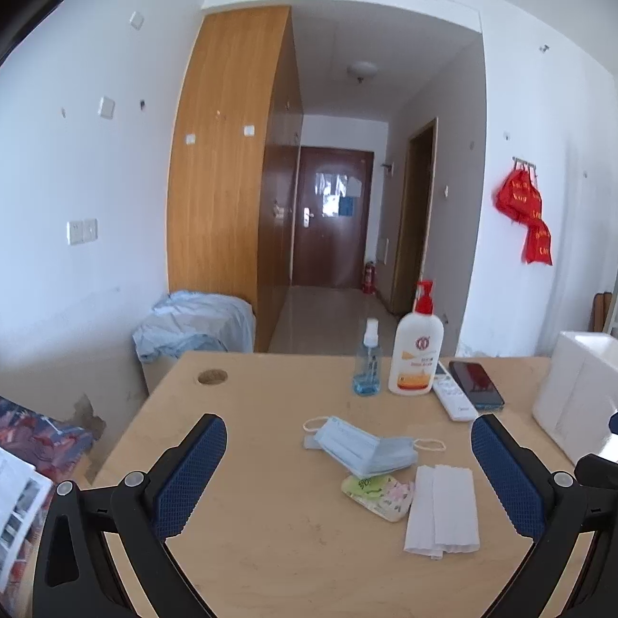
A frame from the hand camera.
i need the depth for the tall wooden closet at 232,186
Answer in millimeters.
1400 millimeters
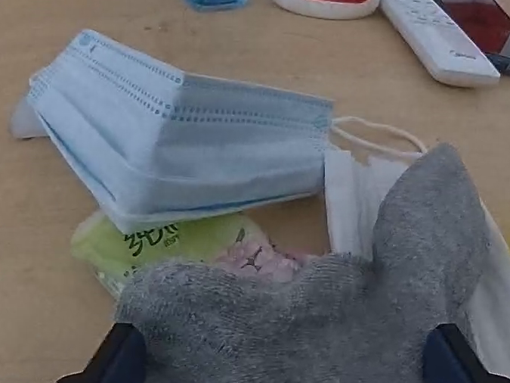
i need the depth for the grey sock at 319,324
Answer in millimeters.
122 millimeters
